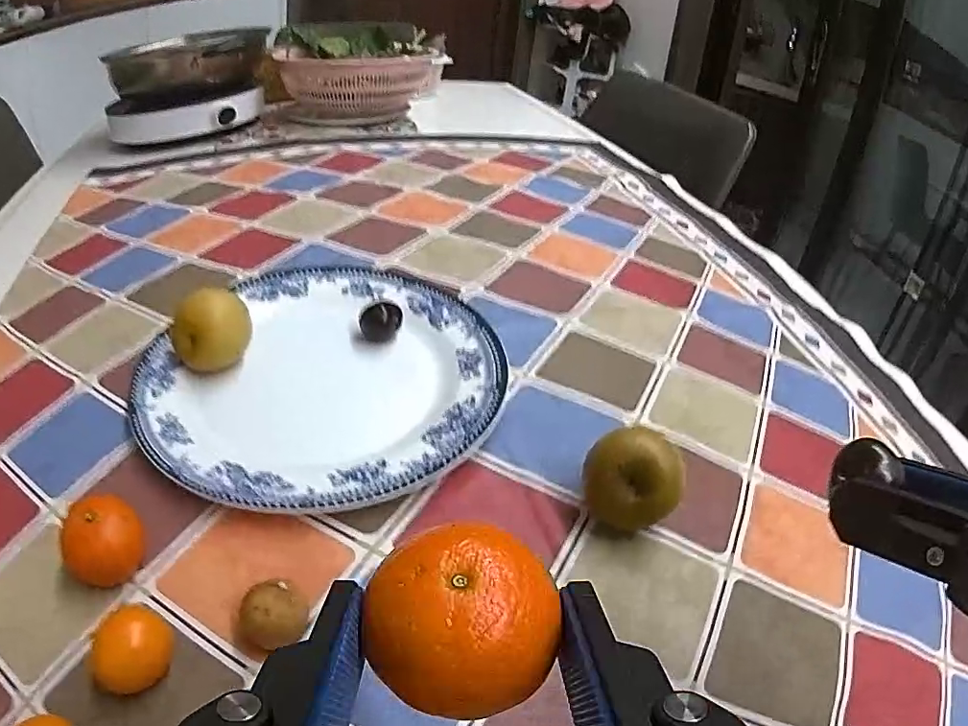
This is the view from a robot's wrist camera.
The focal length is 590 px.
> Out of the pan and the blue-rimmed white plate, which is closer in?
The blue-rimmed white plate
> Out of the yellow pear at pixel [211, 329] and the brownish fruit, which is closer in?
The brownish fruit
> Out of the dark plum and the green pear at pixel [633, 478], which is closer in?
The green pear
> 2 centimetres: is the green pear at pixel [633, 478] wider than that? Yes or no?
Yes
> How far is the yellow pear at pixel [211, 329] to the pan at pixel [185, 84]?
58.8 centimetres
